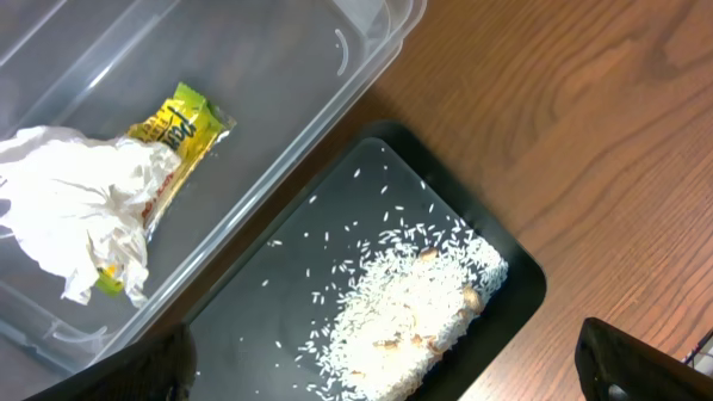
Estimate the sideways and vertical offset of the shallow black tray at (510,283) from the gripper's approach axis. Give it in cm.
right by 10.9 cm / down by 11.5 cm
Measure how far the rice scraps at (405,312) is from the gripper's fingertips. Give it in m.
0.219 m
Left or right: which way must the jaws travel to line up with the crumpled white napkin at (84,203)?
left
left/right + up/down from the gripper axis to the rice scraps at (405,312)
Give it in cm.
right by 2.1 cm / down by 12.8 cm
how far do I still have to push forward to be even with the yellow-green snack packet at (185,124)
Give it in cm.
17.4 cm
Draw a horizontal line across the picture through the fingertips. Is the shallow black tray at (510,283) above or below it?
above
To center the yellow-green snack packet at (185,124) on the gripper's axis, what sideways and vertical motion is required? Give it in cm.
left by 12.4 cm / up by 2.0 cm
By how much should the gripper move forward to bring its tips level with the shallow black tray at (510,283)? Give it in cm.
19.8 cm
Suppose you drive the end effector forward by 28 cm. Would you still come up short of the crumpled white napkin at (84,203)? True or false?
false
